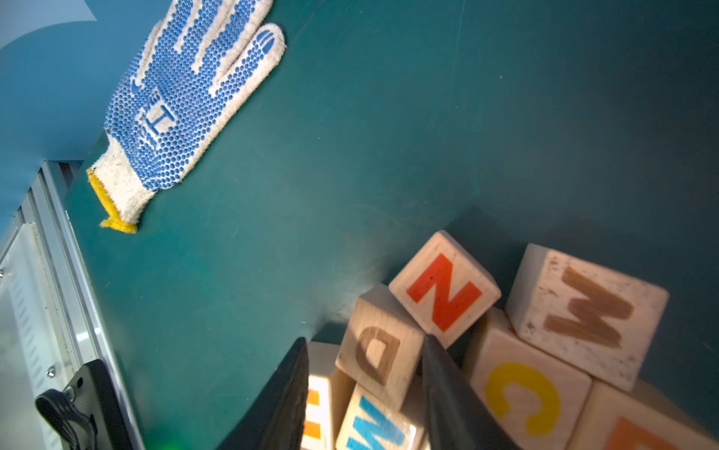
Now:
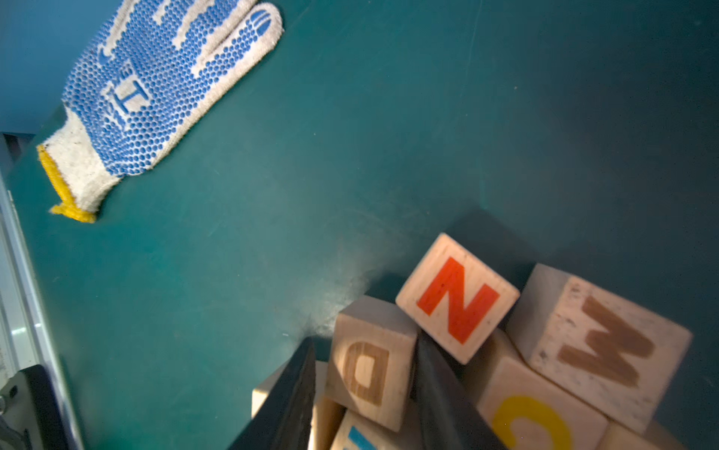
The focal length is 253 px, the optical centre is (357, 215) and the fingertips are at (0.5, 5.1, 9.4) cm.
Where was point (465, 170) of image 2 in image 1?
[457, 159]
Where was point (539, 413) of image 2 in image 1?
[529, 378]
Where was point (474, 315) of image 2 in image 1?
[456, 308]
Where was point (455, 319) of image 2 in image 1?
[440, 309]
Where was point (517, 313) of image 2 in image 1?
[515, 290]
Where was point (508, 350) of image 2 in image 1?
[499, 324]
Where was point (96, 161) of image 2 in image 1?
[134, 178]
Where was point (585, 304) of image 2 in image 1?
[565, 275]
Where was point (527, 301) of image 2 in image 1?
[520, 278]
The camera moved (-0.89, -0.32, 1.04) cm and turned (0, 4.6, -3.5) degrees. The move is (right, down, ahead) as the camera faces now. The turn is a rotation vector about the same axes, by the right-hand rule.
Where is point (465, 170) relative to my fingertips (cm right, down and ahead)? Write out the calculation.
Match in image 1: (457, 159)
Lens distortion: small
Corrected for the turn = (457, 159) rotated by (0, -4.6, 3.5) degrees = (437, 166)
Parallax in x = 437 - 465 = -28 px
Pixels from centre = 437 - 357 = 80 px
Depth = (focal length · move right - pixels from centre · move ahead) / parallax = (253 · (-0.89) - 80 · 1.04) / (-28) = (-225.17 - 83.2) / (-28) = -308.37 / (-28) = 11.0 cm
Right of the camera ≈ 4.7 cm
Down from the camera ≈ -1.8 cm
From the fingertips = (right, down, depth) - fingertips = (4.7, -1.8, 11.0) - (0.5, 5.1, 9.4) = (4.2, -6.9, 1.6) cm
Between the fingers? no
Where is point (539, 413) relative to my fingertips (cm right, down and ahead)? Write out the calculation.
Match in image 1: (529, 378)
Lens distortion: small
Corrected for the turn = (529, 378) rotated by (0, -4.6, 3.5) degrees = (491, 379)
Parallax in x = 491 - 539 = -48 px
Pixels from centre = 491 - 357 = 134 px
Depth = (focal length · move right - pixels from centre · move ahead) / parallax = (253 · (-0.89) - 134 · 1.04) / (-48) = (-225.17 - 139.36) / (-48) = -364.53 / (-48) = 7.6 cm
Right of the camera ≈ 5.5 cm
Down from the camera ≈ 5.6 cm
From the fingertips = (right, down, depth) - fingertips = (5.5, 5.6, 7.6) - (0.5, 5.1, 9.4) = (5.0, 0.5, -1.8) cm
Between the fingers? maybe
